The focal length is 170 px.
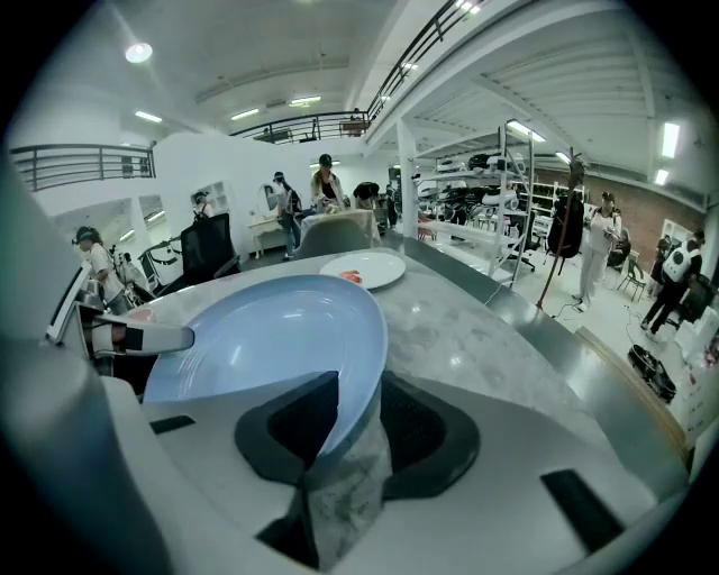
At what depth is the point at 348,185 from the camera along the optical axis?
4744mm

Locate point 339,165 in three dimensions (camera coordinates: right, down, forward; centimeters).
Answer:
(-66.2, -367.2, 440.5)

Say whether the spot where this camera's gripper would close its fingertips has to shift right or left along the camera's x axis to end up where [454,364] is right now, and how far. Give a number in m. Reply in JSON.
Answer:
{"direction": "right", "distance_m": 0.086}

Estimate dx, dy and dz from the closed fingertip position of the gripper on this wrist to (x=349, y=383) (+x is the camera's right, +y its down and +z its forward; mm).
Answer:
(-2, 19, 10)

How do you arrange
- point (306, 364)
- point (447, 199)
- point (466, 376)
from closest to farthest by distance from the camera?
point (466, 376) < point (306, 364) < point (447, 199)

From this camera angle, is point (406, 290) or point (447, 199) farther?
point (447, 199)

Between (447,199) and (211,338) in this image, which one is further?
(447,199)

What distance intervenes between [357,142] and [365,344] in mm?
5601

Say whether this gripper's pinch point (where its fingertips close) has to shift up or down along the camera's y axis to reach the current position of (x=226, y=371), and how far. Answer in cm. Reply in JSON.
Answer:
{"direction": "down", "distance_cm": 3.1}

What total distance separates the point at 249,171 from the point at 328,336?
4.116 meters

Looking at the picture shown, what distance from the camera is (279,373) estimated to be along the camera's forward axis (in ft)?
0.440

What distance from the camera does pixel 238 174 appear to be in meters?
2.575

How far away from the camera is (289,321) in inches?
6.56

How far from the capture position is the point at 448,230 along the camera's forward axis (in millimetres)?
2355

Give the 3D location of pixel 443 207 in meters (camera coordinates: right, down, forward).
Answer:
(1.101, -1.097, 2.039)

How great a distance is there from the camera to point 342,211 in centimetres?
173.9

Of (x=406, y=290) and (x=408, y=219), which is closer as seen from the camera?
(x=406, y=290)

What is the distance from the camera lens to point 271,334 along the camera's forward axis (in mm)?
159

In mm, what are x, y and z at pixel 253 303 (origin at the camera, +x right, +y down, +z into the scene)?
(-129, 19, 181)

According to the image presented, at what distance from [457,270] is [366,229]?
3.896 feet

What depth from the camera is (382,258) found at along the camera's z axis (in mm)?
320

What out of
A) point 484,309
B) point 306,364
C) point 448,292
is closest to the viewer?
point 306,364

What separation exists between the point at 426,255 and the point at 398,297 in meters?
2.381

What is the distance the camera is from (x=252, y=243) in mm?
3218

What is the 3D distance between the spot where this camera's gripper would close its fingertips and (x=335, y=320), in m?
0.057

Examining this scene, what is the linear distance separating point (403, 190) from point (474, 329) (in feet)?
10.929

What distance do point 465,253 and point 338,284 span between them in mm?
2849
